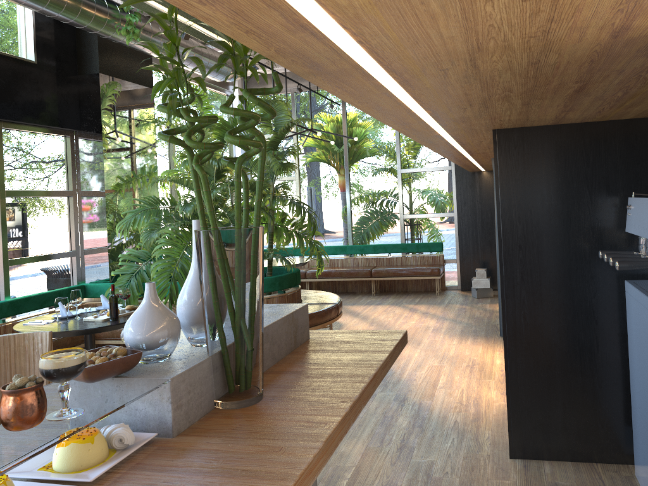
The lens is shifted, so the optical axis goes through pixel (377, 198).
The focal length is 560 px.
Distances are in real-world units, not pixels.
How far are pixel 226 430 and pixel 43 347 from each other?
5.00 ft

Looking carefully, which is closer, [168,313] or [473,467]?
[168,313]

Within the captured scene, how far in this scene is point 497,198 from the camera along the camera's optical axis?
3.45 meters

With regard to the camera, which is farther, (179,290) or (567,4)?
(179,290)

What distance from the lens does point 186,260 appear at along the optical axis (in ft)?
20.2

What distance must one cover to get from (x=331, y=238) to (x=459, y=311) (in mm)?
3245

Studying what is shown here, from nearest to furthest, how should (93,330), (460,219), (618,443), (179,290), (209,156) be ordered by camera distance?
1. (209,156)
2. (618,443)
3. (93,330)
4. (179,290)
5. (460,219)

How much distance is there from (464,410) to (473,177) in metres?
5.71

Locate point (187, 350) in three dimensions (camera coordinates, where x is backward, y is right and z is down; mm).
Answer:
(-1714, -579, 466)

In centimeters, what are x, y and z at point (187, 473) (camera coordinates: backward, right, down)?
(-124, -42, 61)

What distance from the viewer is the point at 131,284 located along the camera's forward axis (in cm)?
619

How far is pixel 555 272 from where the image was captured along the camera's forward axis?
3.38 m

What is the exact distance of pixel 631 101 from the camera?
8.61 feet

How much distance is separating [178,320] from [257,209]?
0.39 m

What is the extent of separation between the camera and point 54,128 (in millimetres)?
6303

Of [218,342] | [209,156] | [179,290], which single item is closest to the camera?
[218,342]

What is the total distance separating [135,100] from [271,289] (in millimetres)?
3102

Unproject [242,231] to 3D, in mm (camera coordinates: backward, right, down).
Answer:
(-1600, -386, 95)

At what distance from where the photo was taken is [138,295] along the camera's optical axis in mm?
6153

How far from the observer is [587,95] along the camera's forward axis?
240 centimetres

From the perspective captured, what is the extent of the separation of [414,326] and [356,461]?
12.0ft

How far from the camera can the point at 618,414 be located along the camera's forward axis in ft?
10.8

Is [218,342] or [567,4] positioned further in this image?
[218,342]
